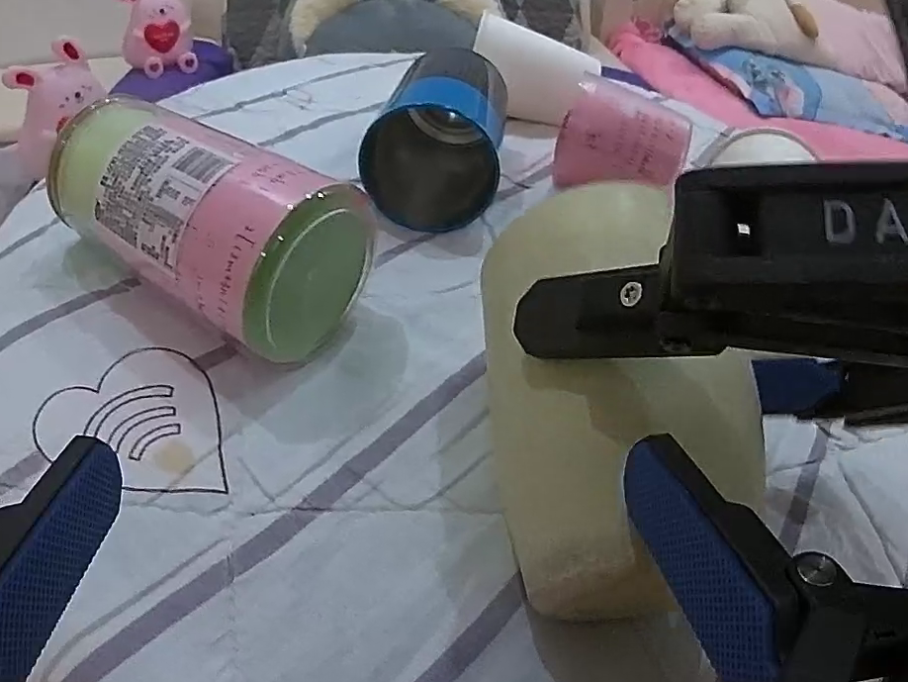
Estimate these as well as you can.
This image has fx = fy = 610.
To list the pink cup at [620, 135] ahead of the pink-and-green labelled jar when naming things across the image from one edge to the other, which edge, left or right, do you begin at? Right
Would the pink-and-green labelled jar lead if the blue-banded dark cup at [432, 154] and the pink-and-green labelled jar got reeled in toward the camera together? Yes
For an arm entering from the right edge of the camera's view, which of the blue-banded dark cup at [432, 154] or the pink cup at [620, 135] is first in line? The pink cup
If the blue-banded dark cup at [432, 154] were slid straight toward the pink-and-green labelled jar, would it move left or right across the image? Left
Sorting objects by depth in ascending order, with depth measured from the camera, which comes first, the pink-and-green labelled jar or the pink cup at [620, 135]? The pink-and-green labelled jar
